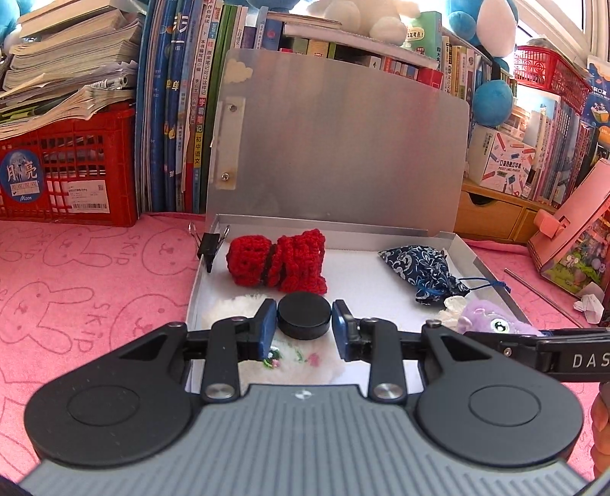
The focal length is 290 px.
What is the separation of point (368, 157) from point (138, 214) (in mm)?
282

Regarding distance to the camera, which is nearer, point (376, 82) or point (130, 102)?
point (130, 102)

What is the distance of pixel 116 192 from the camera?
0.270 meters

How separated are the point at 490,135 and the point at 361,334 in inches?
16.25

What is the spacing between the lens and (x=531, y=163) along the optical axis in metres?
0.369

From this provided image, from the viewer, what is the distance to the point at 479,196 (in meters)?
0.401

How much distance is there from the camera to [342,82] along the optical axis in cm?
28.4

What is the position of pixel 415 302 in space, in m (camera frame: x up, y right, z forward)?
(-0.061, 0.109, 0.261)

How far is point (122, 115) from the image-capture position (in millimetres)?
225

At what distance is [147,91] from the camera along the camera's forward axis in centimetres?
23.9

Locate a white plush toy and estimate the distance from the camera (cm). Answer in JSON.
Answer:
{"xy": [294, 359], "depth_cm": 14.7}

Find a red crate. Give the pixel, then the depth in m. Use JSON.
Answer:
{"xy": [72, 167], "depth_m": 0.244}

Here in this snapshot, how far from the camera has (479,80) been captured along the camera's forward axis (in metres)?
0.348

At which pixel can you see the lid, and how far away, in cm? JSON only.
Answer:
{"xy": [339, 152], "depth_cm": 30.6}

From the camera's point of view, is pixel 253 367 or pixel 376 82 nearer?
pixel 253 367

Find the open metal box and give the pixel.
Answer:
(484, 264)

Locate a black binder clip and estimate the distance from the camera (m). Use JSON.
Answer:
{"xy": [209, 244], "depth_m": 0.234}

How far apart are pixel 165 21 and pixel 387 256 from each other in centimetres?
35.3

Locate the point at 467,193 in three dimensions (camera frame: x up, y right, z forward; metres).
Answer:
(0.070, 0.247, 0.378)

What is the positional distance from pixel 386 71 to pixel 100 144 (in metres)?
0.351

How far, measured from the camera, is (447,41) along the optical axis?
1.021 feet

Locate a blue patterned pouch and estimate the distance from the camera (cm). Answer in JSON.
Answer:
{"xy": [424, 269], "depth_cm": 26.9}

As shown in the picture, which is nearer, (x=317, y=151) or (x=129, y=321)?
(x=129, y=321)
